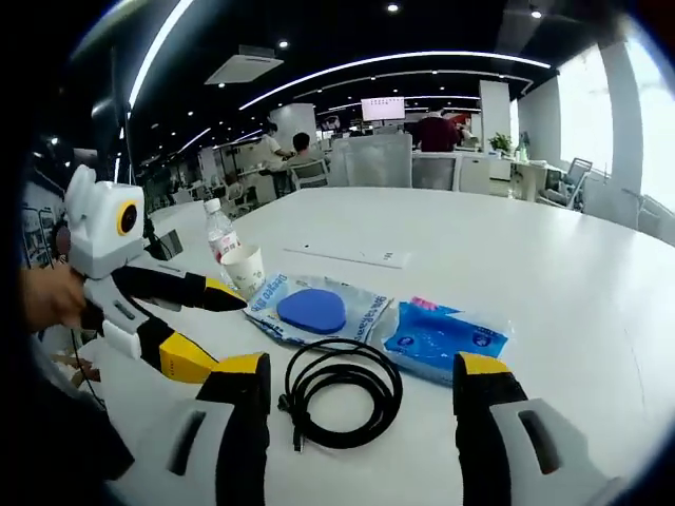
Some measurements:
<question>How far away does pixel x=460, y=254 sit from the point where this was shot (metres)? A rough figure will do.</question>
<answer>About 0.43 metres</answer>
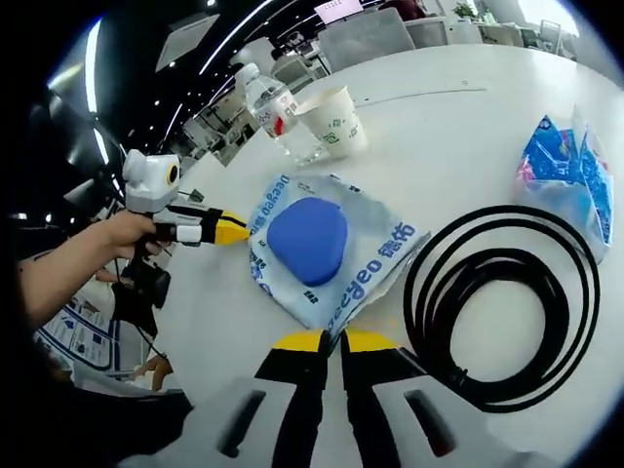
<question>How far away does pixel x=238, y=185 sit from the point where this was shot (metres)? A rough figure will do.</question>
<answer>About 0.43 metres</answer>
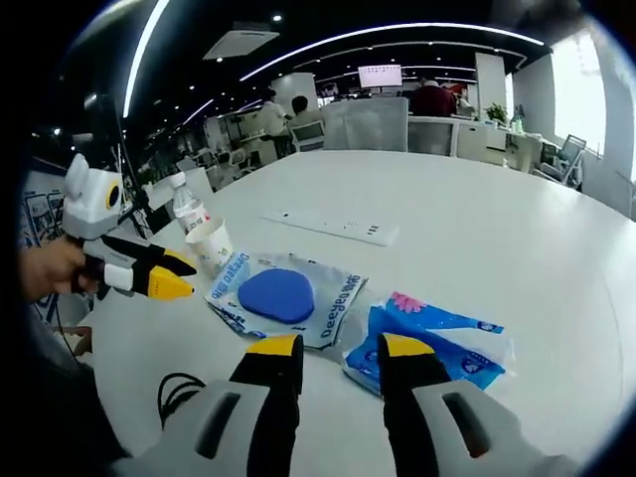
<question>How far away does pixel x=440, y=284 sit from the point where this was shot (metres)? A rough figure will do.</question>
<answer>About 0.25 metres</answer>
